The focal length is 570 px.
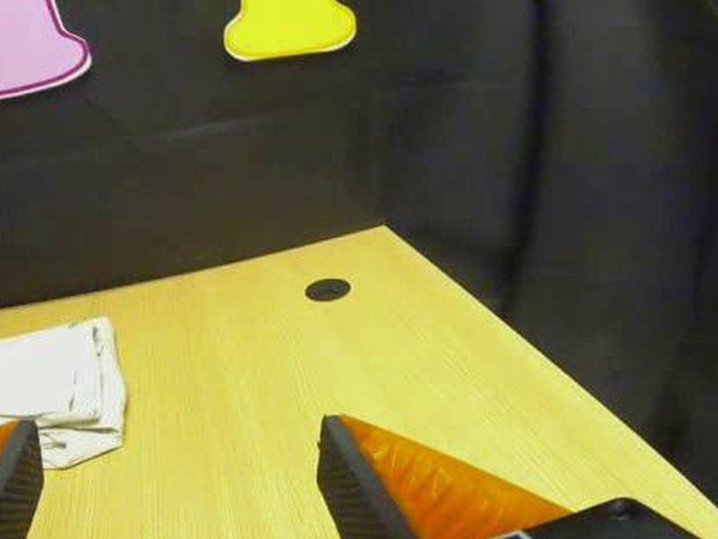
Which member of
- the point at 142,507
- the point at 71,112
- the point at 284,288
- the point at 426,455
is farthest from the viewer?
the point at 284,288

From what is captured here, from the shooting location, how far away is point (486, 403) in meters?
0.489

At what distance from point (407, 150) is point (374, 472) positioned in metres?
0.716

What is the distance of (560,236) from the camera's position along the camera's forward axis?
825 mm

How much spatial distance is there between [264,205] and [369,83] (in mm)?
238

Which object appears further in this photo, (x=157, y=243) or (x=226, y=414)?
(x=157, y=243)

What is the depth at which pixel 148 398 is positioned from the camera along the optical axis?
20.37 inches

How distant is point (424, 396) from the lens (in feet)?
1.668

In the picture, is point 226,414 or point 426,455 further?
point 226,414

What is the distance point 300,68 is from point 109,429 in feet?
1.723

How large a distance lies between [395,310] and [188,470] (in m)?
0.317

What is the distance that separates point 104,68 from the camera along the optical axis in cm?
53.2

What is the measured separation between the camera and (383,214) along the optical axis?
837mm

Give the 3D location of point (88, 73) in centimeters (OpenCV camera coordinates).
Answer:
(-29.8, -25.3, 52.7)

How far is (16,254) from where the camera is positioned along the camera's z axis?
59.9cm

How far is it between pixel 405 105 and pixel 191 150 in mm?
314

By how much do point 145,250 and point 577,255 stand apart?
64.4 cm

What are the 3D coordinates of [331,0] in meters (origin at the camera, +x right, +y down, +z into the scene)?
(-0.014, -0.376, 0.615)

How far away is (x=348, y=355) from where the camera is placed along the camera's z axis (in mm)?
579

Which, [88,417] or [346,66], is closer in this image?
[88,417]

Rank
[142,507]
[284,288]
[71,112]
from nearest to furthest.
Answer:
[142,507] < [71,112] < [284,288]

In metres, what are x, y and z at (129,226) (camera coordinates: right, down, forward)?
(-0.291, -0.060, 0.655)

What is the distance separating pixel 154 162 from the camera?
62.5cm
